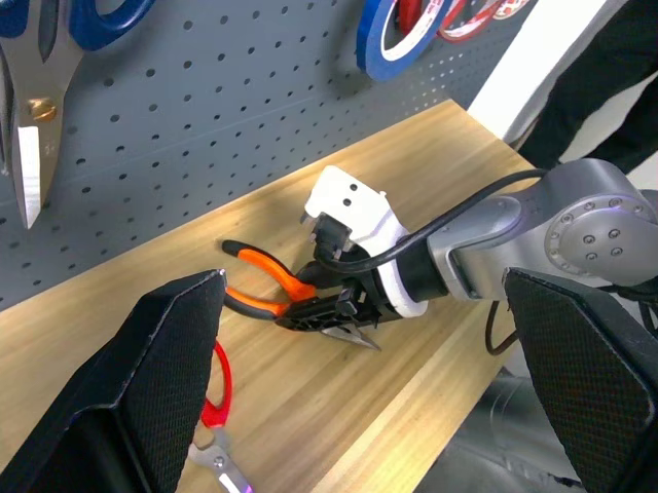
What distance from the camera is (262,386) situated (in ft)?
1.013

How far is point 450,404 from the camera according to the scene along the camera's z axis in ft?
1.135

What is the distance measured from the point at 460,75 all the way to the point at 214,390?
0.535 meters

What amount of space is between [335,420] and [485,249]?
0.175 meters

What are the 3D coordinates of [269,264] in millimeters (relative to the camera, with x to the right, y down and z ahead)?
(-49, 14, 351)

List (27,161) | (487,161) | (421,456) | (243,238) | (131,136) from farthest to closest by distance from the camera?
(487,161) → (243,238) → (421,456) → (131,136) → (27,161)

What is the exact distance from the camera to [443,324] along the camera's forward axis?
0.387 metres

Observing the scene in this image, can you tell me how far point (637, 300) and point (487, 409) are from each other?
242 millimetres

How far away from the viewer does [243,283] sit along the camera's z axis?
0.351 meters

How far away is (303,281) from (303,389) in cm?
9.0

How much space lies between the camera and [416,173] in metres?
0.501

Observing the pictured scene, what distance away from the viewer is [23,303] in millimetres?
289

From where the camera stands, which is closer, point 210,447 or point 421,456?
point 210,447

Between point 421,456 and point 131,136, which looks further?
point 421,456

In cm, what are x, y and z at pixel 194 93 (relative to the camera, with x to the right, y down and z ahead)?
(-8.8, -10.4, 27.1)

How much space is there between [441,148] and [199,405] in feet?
1.717

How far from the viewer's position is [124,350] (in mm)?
66

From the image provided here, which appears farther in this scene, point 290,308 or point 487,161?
point 487,161

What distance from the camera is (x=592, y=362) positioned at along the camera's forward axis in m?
0.070

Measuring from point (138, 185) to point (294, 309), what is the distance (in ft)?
0.500

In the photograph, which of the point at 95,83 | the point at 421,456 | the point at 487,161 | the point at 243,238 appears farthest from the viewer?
the point at 487,161

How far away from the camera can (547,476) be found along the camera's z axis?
1.395 feet

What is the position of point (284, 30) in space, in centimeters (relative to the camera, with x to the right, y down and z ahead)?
(-3.0, -15.4, 28.4)
